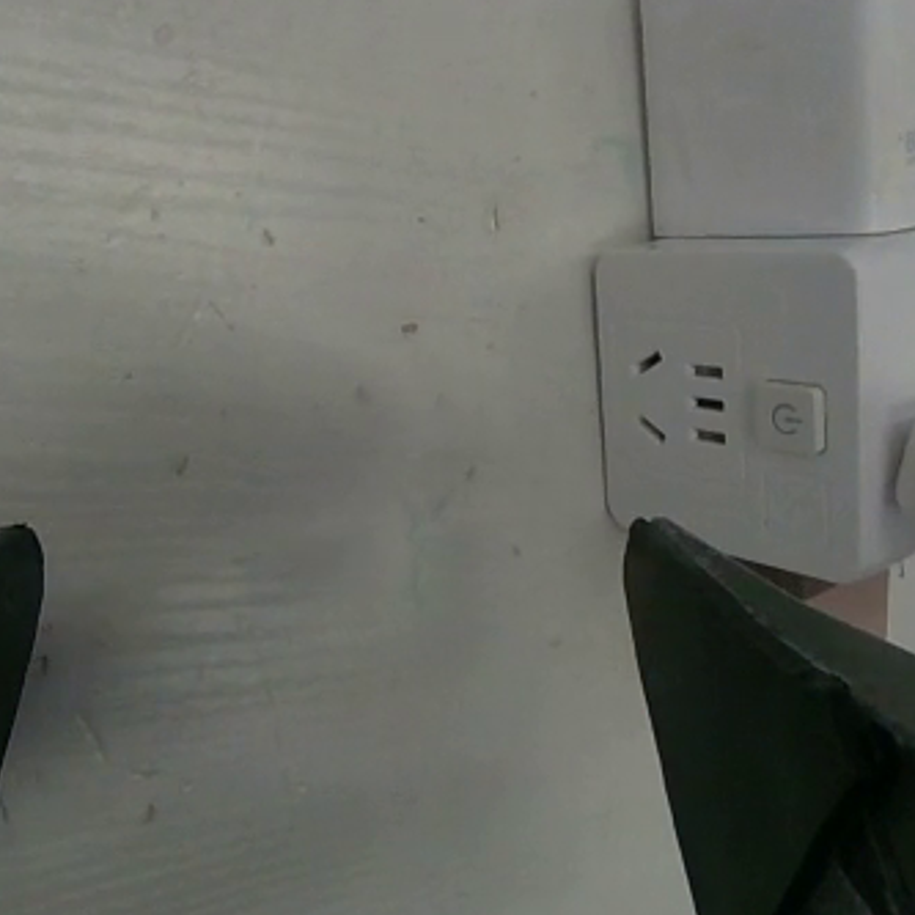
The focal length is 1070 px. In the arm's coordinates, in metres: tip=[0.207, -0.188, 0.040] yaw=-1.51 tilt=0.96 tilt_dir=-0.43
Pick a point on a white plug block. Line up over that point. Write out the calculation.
White plug block: pixel (770, 364)
Going straight down, the gripper lands at: (225, 508)
Offset right in the picture ~ 0.085 m
Offset up in the picture ~ 0.024 m
Picture right, in the arm's axes = (cos(yaw), sin(yaw)) = (cos(-1.51), sin(-1.51)) = (0.061, -0.998)
Picture up, in the arm's axes = (-sin(yaw), cos(yaw)) = (0.998, 0.061)
Move = offset right * picture right + offset up * picture up = 0.085 * (0.061, -0.998) + 0.024 * (0.998, 0.061) = (0.029, -0.083) m
Goal = tip + move = (0.207, -0.188) + (0.029, -0.083) = (0.236, -0.271) m
Length of the move = sqrt(0.029**2 + (-0.083)**2) = 0.088 m
Lined up already (within 0.02 m)? 0.088 >= 0.02, so no
